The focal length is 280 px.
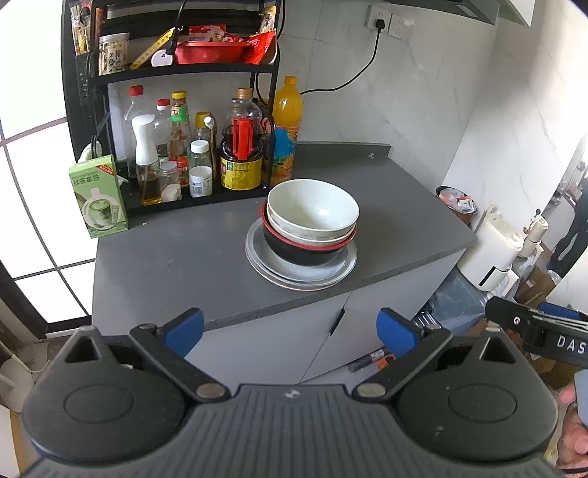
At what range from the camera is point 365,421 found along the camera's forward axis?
0.048 meters

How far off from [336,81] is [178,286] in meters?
0.747

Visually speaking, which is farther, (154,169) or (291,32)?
(291,32)

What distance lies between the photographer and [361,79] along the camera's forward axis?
0.771 meters

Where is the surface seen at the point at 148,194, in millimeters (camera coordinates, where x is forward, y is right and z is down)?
(557, -327, -115)

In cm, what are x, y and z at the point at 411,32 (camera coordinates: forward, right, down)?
(67.8, 42.5, -75.5)

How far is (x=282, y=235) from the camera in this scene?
0.431 metres

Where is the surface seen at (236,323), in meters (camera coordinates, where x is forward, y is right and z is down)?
(0.452, -0.095, 0.135)

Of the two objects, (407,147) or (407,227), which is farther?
(407,147)

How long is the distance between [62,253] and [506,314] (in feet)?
3.753

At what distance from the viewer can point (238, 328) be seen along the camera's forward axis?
0.478 m

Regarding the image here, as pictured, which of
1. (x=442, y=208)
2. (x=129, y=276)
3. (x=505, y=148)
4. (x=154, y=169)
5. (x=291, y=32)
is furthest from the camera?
(x=505, y=148)

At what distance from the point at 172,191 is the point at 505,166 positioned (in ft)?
4.677

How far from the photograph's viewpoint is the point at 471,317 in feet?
3.008

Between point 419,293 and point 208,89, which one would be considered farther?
point 419,293

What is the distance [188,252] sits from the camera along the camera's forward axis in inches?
20.00

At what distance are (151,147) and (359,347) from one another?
3.104 ft

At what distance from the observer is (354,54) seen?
27.28 inches

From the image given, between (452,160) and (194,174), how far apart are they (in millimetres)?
1375

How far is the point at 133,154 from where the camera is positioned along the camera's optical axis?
0.569m

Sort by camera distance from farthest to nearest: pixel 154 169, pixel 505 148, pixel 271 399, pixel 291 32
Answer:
pixel 505 148 > pixel 291 32 > pixel 154 169 > pixel 271 399

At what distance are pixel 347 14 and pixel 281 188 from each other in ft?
2.036

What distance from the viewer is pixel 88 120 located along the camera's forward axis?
1.669 ft
